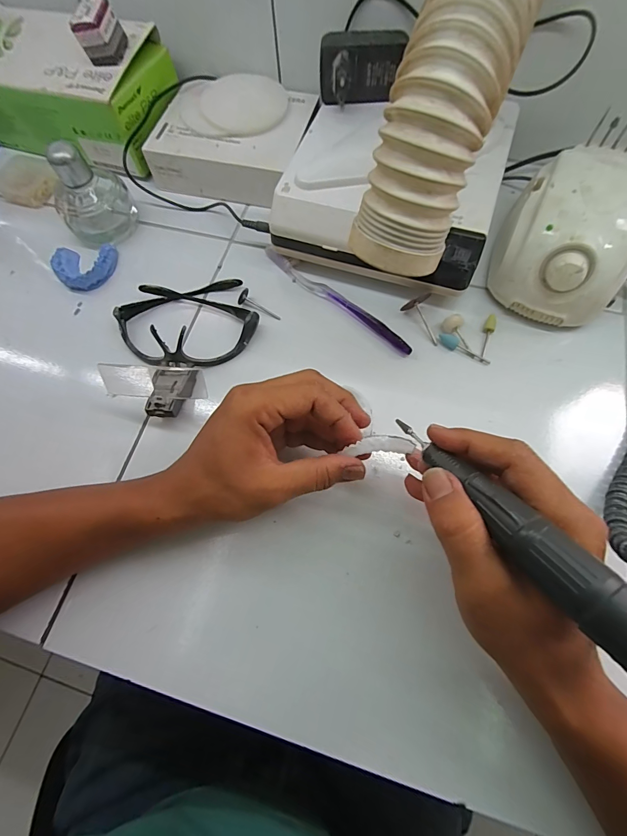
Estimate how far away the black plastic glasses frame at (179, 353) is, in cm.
34.4
